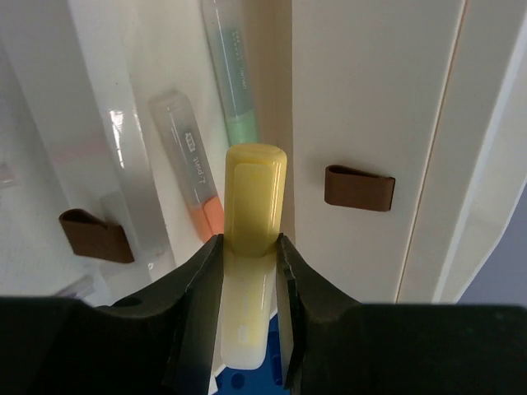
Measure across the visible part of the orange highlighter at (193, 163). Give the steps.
Real size ≈ 2.3 cm
Endpoints: (175, 171), (207, 159)
Apparent size = √((207 - 175)² + (171 - 159)²) = 34 px
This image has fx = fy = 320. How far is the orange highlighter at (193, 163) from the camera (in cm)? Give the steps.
Distance from the camera = focal length × real size / apparent size = 320 × 2.3 / 34 = 21.6 cm
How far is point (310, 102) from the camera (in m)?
0.172
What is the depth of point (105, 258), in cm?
14.8
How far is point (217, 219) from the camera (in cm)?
23.6
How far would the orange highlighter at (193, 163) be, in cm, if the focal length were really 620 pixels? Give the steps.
Distance from the camera = focal length × real size / apparent size = 620 × 2.3 / 34 = 41.9 cm
